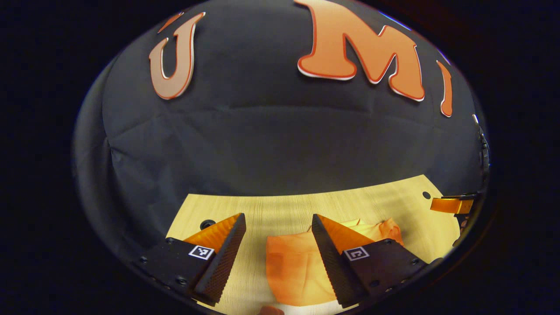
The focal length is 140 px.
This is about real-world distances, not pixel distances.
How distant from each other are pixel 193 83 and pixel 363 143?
1.500ft

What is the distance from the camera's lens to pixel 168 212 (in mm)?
456

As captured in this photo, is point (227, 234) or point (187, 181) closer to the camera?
point (227, 234)

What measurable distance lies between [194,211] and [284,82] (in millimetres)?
528

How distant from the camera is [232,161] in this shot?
0.358 meters

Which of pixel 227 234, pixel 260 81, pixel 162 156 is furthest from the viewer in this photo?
pixel 162 156

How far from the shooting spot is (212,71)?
208 mm

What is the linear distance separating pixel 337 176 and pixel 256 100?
328 millimetres

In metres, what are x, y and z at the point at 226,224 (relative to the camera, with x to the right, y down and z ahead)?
(-0.050, 0.069, 0.114)

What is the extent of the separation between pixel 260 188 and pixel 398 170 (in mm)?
541

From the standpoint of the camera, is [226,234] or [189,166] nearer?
[226,234]

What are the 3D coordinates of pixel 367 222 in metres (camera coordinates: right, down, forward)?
(0.280, 0.224, 0.341)

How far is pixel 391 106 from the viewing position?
0.838ft

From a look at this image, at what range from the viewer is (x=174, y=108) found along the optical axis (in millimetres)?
252

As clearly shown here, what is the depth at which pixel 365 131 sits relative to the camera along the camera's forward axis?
308 millimetres

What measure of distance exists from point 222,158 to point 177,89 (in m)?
0.243

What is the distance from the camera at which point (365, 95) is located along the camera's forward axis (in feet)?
0.815

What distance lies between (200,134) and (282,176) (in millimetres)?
257

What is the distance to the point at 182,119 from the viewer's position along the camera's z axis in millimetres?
271

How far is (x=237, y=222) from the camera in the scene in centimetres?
12.0

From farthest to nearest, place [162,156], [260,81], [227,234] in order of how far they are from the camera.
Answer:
1. [162,156]
2. [260,81]
3. [227,234]

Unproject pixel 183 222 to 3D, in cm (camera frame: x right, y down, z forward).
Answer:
(-33.5, 24.7, 36.0)

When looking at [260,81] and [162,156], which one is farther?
[162,156]
